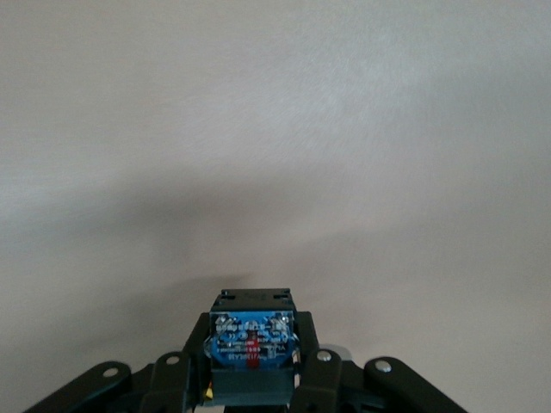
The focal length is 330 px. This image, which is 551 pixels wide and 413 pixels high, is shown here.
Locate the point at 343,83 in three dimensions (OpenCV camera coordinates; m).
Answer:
(0.038, -0.072, 0.192)

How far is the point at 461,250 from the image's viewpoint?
0.700ft

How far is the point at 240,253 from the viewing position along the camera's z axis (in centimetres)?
20.4

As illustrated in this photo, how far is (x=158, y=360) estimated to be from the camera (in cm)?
11.7

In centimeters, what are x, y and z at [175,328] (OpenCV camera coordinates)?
(-6.5, 7.6, 21.0)

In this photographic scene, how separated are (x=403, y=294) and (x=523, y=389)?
0.118 m

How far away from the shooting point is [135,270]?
0.664 feet

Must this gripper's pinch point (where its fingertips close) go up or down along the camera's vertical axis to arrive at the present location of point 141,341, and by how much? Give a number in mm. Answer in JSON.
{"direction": "down", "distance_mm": 25}

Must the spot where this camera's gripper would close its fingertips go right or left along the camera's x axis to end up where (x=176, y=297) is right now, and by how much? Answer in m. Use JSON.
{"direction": "left", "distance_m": 0.052}

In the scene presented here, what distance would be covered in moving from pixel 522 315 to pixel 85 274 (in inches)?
11.23

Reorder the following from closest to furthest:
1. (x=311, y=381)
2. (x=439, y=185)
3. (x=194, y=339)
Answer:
(x=311, y=381) < (x=194, y=339) < (x=439, y=185)

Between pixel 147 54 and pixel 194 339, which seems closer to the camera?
pixel 194 339

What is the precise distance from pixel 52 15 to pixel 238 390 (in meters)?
0.208

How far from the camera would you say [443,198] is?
0.679ft

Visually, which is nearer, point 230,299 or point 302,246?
point 230,299

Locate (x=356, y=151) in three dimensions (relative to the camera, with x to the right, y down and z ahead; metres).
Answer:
(0.047, -0.034, 0.199)

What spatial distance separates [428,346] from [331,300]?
0.248ft

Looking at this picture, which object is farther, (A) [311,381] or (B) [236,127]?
(B) [236,127]

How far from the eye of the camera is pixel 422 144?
20.1cm

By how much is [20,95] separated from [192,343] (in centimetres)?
16.7

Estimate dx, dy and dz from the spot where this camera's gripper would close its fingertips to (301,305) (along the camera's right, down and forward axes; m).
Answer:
(0.026, 0.002, 0.049)

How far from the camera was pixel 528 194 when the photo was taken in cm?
21.0

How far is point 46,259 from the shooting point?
198 mm

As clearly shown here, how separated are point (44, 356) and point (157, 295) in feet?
0.269

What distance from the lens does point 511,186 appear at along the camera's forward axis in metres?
0.208

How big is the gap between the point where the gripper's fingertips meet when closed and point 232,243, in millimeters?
57

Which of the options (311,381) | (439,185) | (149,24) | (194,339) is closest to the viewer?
(311,381)
